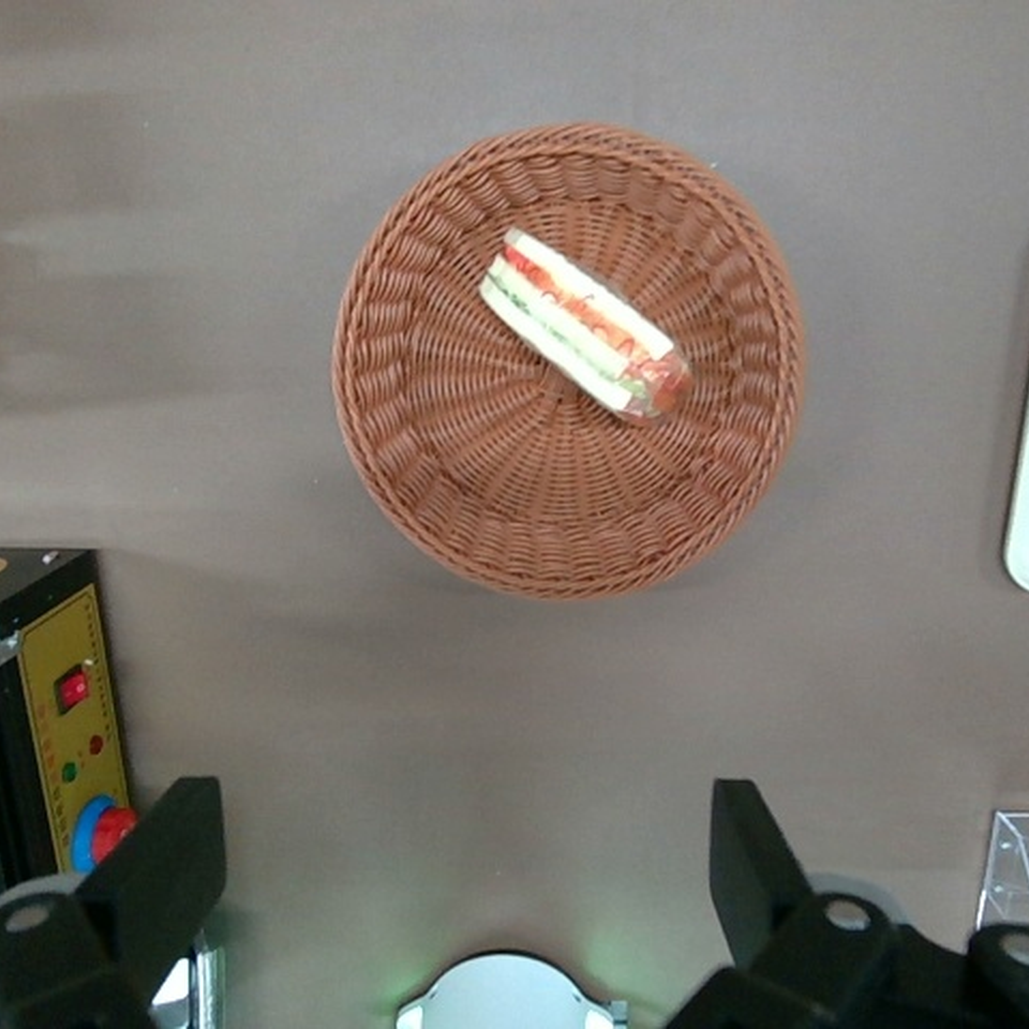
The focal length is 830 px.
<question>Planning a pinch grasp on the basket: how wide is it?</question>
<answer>29.2cm</answer>
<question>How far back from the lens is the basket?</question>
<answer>58.3cm</answer>
